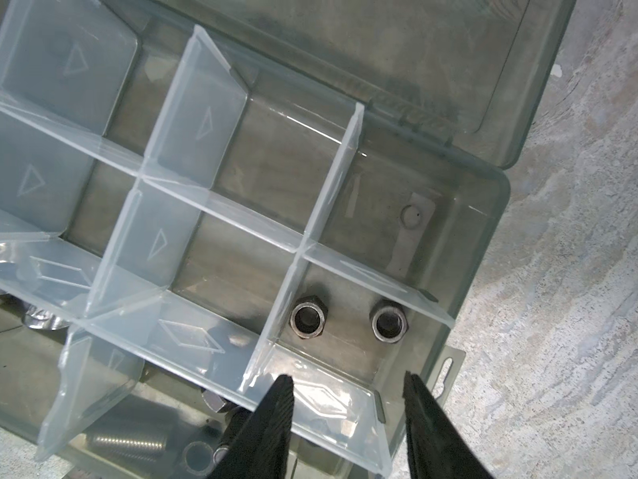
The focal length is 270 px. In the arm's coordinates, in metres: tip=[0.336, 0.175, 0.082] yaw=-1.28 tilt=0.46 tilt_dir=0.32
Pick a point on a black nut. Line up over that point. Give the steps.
Black nut: at (310, 310)
Going straight down, the gripper lands at: (343, 322)
Error right in the picture ≈ -0.021 m
Error up in the picture ≈ 0.008 m
Picture right, in the arm's axes = (cos(yaw), sin(yaw)) = (cos(-1.28), sin(-1.28)) = (0.287, -0.958)
Picture up, in the arm's axes = (-sin(yaw), cos(yaw)) = (0.958, 0.287)
Move = error right × picture right + error up × picture up = -0.021 × (0.287, -0.958) + 0.008 × (0.958, 0.287) = (0.002, 0.022) m
Goal = tip + move = (0.336, 0.175) + (0.002, 0.022) = (0.338, 0.197) m
Length of the move = √(0.002² + 0.022²) = 0.022 m
Lined up before moving (within 0.02 m)? 0.022 ≥ 0.02, so no
